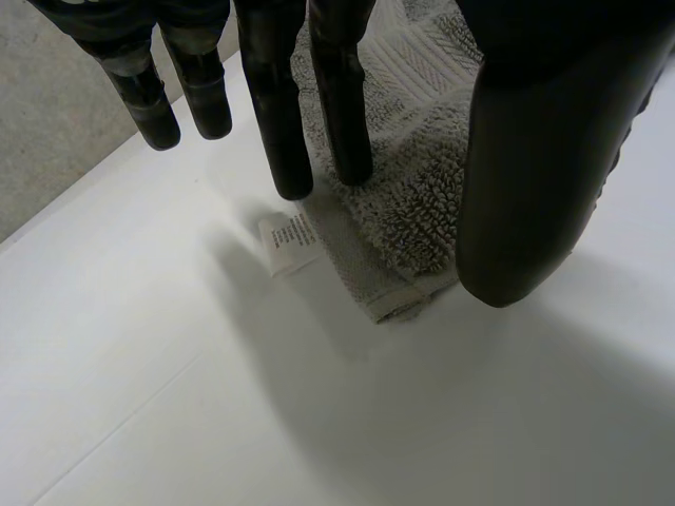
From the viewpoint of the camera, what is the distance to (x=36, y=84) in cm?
52.6

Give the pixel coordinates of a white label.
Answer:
[287,240]

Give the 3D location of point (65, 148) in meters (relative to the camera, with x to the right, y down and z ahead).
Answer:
(-0.376, -0.150, 0.566)

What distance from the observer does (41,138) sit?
0.55 meters

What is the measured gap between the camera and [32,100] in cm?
52.9

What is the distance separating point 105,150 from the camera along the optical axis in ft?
1.93

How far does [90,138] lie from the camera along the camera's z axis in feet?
1.89

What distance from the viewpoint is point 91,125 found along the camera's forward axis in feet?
1.87

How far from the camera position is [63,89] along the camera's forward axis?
0.54 metres

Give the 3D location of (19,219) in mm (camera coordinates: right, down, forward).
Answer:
(-440, -51, 565)

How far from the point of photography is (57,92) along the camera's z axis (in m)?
0.54
